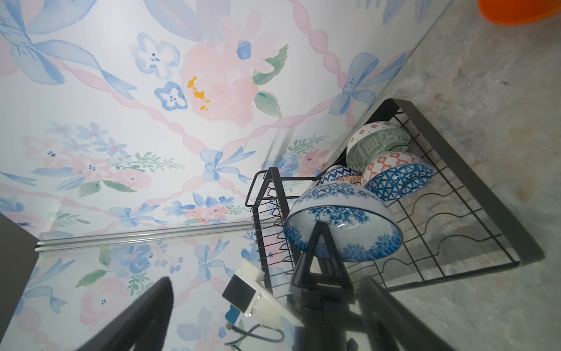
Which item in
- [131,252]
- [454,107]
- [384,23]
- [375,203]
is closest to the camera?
[375,203]

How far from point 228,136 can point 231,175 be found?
159 mm

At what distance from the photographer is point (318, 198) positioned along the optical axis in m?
0.187

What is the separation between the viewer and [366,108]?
0.512m

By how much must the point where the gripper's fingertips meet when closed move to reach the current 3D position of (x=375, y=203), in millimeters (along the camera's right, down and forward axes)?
(102, -27, 86)

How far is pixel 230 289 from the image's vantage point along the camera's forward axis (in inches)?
8.65

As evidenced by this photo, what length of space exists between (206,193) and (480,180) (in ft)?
2.164

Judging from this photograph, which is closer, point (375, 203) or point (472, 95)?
point (375, 203)

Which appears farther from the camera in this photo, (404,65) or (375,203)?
(404,65)

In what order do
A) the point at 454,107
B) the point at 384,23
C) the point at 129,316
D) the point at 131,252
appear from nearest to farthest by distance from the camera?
the point at 129,316 < the point at 454,107 < the point at 384,23 < the point at 131,252

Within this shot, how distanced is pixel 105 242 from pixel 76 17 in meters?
0.745

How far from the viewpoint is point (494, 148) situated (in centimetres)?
28.6

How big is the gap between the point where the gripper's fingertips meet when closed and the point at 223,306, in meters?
0.803

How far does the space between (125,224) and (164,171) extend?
350 millimetres

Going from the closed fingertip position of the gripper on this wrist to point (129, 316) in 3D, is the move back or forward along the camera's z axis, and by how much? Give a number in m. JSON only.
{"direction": "back", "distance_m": 0.029}

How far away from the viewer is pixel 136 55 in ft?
1.075

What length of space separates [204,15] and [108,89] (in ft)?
0.719

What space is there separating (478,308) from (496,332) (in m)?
0.028

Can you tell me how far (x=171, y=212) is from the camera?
2.448 ft

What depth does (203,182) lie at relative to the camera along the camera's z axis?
0.642 metres

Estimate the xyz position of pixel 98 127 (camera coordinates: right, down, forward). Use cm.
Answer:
(-35.4, -9.8, 41.8)

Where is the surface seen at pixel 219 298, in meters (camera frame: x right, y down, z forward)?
(-0.180, 0.449, 0.771)

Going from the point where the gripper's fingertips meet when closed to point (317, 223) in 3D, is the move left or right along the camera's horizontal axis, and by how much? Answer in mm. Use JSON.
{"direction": "right", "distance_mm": 70}

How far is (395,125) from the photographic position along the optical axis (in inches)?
14.00

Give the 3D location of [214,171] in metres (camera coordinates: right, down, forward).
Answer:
(-0.158, -0.013, 0.605)

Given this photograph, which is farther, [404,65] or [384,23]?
[404,65]

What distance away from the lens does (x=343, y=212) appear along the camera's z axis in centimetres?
25.3
